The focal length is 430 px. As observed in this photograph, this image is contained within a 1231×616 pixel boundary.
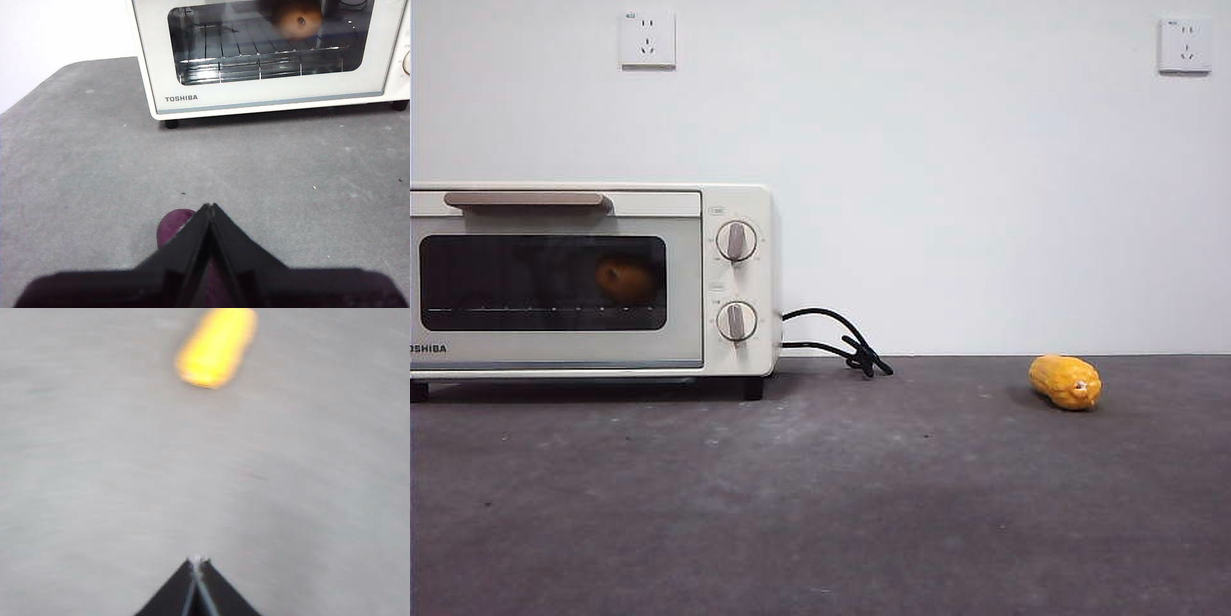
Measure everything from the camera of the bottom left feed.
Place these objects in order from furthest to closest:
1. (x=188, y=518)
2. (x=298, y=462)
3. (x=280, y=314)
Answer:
1. (x=280, y=314)
2. (x=298, y=462)
3. (x=188, y=518)

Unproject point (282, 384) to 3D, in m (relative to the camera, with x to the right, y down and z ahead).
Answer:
(0.098, -0.097, 0.546)

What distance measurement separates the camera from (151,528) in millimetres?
403

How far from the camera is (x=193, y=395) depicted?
497mm

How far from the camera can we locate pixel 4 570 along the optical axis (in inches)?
13.70

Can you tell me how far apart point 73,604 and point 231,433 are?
0.246m

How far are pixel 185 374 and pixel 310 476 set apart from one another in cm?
18.8

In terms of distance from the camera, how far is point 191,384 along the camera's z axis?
0.503 meters

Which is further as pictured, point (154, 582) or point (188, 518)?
point (188, 518)

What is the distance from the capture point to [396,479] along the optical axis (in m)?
0.523

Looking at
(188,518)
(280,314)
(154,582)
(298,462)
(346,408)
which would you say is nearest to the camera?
(154,582)

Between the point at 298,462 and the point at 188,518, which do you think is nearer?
the point at 188,518

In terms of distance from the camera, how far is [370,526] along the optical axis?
18.83 inches

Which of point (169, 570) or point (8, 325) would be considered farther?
point (8, 325)

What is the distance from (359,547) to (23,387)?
0.390 metres

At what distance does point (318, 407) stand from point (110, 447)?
0.269 meters

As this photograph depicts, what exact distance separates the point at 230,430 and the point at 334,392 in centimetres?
16.9

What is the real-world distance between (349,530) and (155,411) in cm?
24.8

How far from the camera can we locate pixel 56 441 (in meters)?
0.419

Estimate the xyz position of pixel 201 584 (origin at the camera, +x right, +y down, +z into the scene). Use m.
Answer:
(-0.001, 0.032, 0.109)

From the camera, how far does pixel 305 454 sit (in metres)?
0.501

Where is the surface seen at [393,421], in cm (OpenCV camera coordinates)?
(24.7, -5.3, 57.0)

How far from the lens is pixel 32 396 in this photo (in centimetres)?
43.5
